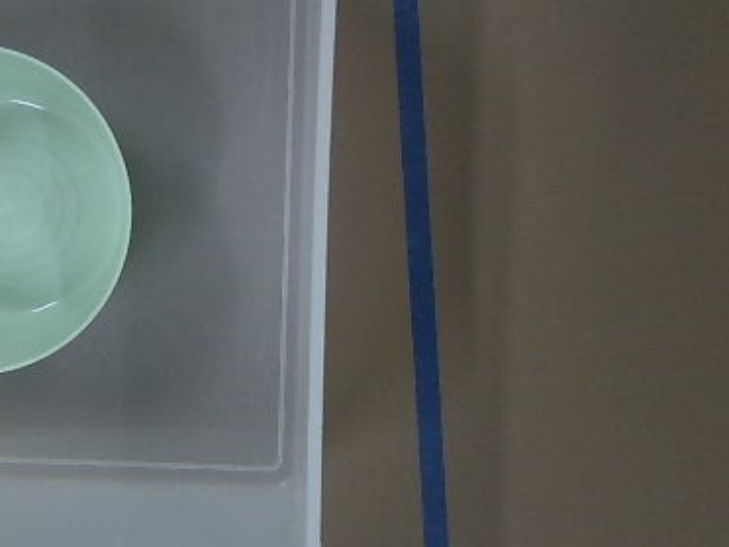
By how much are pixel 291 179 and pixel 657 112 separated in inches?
5.90

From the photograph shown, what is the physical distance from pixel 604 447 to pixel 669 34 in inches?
6.65

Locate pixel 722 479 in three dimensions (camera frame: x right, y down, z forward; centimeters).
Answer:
(14.4, 8.3, 38.6)

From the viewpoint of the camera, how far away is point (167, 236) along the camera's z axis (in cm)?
36.8

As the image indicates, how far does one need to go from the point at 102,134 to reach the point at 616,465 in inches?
9.56

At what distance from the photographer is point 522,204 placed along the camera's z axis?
0.374m

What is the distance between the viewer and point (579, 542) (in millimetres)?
385

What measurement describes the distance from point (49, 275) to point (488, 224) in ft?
0.590

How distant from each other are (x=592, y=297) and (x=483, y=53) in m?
0.108

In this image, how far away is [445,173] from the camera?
37.2 cm

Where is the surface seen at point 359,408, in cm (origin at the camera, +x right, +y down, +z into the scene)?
(-0.2, 5.5, 37.8)

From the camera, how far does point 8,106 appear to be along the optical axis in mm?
359

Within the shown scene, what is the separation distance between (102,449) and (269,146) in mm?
143

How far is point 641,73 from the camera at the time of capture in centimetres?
37.2

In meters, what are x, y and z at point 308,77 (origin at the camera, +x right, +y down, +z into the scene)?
(-0.022, -0.078, 0.361)

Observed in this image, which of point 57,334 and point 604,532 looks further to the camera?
point 604,532

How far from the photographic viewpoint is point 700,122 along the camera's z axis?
0.375 meters

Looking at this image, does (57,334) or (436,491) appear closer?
(57,334)

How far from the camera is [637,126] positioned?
0.374 meters

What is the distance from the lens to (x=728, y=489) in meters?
0.386
